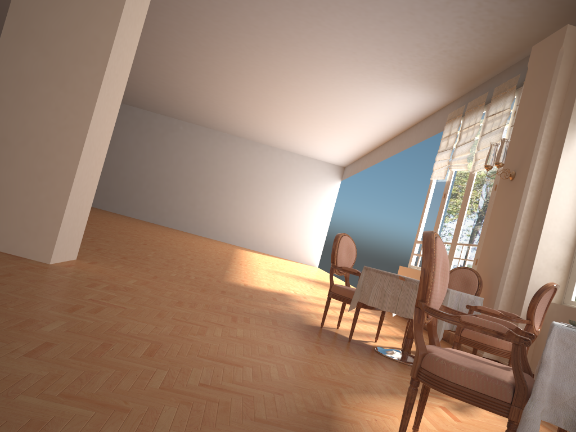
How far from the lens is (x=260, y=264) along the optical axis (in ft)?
37.9

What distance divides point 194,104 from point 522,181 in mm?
12249

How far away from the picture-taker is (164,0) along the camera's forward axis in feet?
27.0

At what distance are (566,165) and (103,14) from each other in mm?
4345

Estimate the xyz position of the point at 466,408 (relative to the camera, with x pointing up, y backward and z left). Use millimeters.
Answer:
(-1156, -3091, -1103)

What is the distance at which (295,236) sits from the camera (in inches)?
750

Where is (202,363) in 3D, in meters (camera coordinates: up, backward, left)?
(-0.72, -2.54, 0.43)

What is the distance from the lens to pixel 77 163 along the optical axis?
13.8 feet

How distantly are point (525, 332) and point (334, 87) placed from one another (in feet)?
28.5

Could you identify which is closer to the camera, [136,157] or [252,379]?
[252,379]

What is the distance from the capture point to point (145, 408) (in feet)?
5.89

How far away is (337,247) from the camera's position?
15.6 ft

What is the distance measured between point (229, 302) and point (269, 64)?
654 centimetres

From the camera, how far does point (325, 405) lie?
239 centimetres

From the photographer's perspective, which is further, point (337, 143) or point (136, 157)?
point (136, 157)

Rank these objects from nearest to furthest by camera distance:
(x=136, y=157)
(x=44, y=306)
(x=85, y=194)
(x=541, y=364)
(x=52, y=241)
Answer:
(x=541, y=364) < (x=44, y=306) < (x=52, y=241) < (x=85, y=194) < (x=136, y=157)

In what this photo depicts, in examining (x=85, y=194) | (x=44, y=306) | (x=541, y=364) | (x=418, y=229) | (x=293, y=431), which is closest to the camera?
(x=541, y=364)

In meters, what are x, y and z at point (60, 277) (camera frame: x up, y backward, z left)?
(-0.41, -3.76, 1.71)

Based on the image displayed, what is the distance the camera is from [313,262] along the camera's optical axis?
19.1m

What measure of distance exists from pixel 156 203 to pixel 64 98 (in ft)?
48.4

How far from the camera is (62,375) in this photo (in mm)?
1887

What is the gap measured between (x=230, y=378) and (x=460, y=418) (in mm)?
1363

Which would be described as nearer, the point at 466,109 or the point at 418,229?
the point at 466,109
